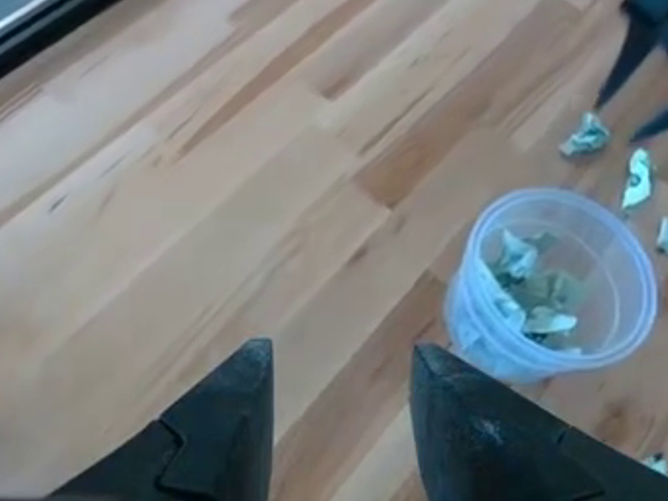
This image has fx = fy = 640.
Question: In the actual world, the spot at pixel [521, 121] is how far from the spot at pixel [10, 373]?
Answer: 40.7 centimetres.

Question: From where this photo was taken, how far away is the spot at pixel [509, 66]?
Answer: 53.9 centimetres.

Question: What distance separates the spot at pixel [509, 66] from the spot at pixel [665, 77]?
Answer: 14.0 centimetres.

Question: Roughly how far is the spot at pixel [580, 247] from the spot at pixel [408, 10] in the actual scene?
Answer: 27.1 centimetres.

Question: Quick one: depth of the spot at pixel [10, 373]?
Answer: 35.7 centimetres.

Question: From this vantage point, how far off is the spot at pixel [521, 121]?
Answer: 51.4 centimetres.

Question: How much distance separates the camera from the spot at pixel [408, 10]?
Answer: 54.9 centimetres.

